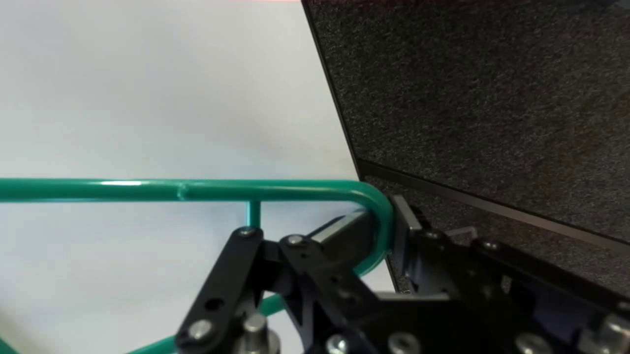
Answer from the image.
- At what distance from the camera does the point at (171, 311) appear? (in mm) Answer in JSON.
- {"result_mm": 168}
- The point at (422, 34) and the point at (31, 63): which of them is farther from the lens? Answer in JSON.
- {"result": "point at (422, 34)"}
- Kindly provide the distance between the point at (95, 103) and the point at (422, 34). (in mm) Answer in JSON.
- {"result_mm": 822}
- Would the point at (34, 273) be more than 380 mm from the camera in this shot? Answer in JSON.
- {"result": false}
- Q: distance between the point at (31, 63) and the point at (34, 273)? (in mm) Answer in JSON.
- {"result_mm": 94}
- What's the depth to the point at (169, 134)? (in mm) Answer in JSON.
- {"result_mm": 135}
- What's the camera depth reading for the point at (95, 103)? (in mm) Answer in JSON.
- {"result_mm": 131}
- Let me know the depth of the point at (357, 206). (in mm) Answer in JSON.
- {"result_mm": 152}
